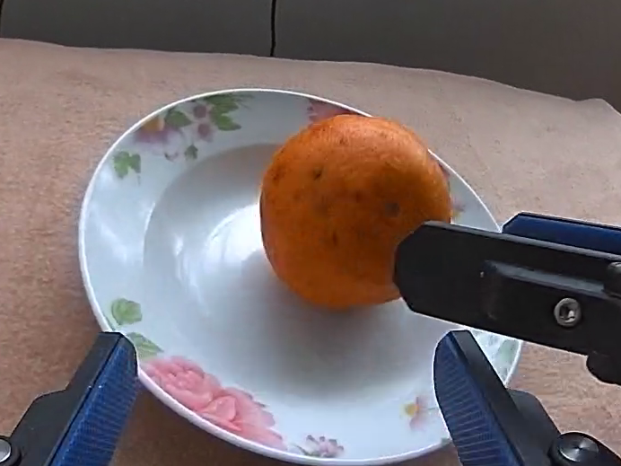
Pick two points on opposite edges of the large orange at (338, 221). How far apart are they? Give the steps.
Physical size ≈ 7.2 cm
Edges: (293, 290), (402, 126)
Apparent size = √((402 - 293)² + (290 - 126)²) = 197 px
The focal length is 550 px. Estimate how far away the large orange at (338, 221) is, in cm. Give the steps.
Distance = focal length × physical size / apparent size = 550 × 7.2 / 197 = 20.1 cm
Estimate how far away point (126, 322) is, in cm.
16.5
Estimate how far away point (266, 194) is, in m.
0.202
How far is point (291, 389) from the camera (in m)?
0.182
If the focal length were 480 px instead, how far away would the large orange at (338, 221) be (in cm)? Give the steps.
Distance = focal length × physical size / apparent size = 480 × 7.2 / 197 = 17.5 cm
